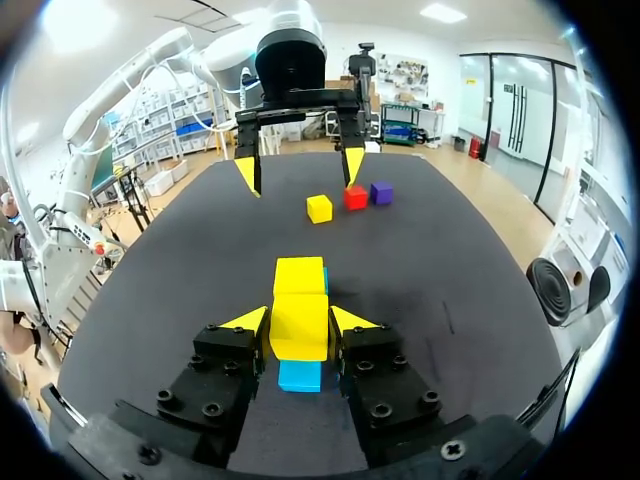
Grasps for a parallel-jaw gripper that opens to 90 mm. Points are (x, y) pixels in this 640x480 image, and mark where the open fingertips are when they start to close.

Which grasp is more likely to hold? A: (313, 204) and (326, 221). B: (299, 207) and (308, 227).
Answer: A

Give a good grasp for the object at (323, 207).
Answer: [[303, 216], [335, 209]]

